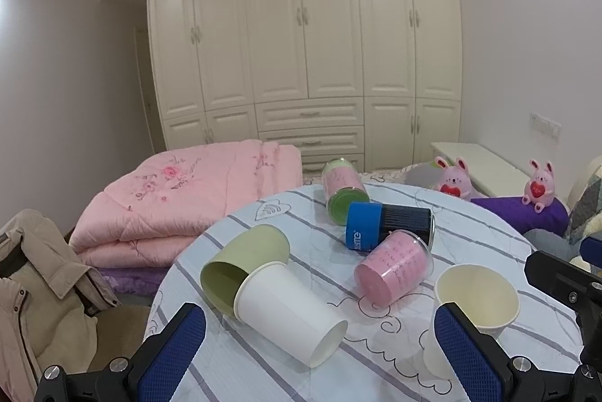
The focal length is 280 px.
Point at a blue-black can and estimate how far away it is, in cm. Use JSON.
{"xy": [370, 222], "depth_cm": 33.8}
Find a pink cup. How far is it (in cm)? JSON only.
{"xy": [400, 263], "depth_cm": 27.1}
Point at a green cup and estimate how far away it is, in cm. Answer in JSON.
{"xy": [262, 244], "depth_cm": 29.1}
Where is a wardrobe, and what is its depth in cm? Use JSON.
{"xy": [323, 41], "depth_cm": 161.0}
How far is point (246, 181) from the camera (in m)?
1.074
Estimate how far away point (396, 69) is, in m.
1.707
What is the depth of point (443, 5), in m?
1.404
